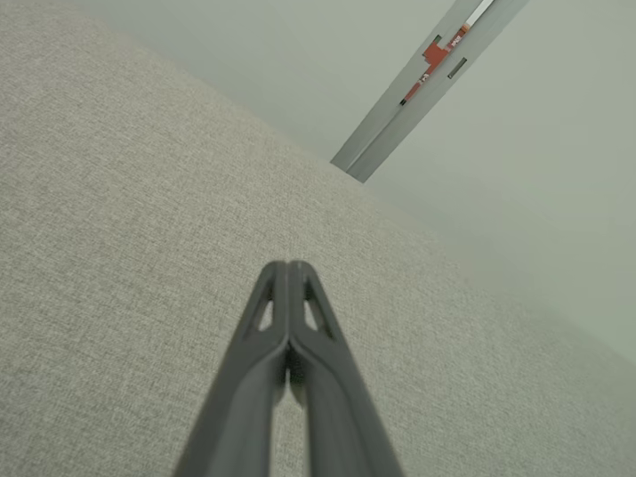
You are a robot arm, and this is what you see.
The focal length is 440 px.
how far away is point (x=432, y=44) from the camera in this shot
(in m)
From where the picture was taken, point (x=432, y=44) is about 0.667 m away.
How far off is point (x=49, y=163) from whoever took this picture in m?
Judging by eye, point (x=49, y=163) is 0.216 m from the camera.
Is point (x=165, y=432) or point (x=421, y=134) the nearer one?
In the depth comparison of point (x=165, y=432) and point (x=421, y=134), the closer one is point (x=165, y=432).
